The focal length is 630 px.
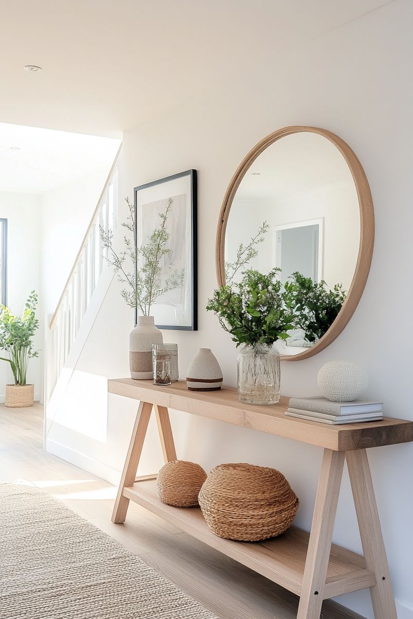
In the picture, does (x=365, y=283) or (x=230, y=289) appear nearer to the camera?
(x=365, y=283)

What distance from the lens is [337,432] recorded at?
1.99m

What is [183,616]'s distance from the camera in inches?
89.5

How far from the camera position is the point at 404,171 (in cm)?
228

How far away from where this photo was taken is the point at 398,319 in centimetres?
229

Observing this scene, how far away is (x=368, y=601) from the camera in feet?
7.68

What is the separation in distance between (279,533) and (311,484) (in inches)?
10.8

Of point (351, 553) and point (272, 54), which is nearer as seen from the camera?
point (351, 553)

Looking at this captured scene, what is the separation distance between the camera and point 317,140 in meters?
2.61

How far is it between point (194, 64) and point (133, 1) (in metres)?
0.67

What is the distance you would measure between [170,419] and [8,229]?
16.0ft

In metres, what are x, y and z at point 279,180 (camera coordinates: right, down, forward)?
(0.32, -0.57, 2.81)

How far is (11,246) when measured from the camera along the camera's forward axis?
774cm

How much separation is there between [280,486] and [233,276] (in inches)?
41.5

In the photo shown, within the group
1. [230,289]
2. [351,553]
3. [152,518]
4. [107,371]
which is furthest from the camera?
[107,371]

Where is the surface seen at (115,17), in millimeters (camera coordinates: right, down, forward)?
(-363, -1168, 2537)

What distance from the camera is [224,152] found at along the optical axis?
3236mm

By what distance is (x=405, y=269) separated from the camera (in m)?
2.27

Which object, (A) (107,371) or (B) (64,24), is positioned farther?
(A) (107,371)

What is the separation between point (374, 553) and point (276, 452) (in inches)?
28.8

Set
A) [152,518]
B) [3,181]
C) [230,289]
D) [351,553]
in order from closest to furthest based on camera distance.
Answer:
[351,553] < [230,289] < [152,518] < [3,181]

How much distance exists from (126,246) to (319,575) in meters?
2.66

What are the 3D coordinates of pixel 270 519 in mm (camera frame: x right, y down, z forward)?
(250, 814, 2438)
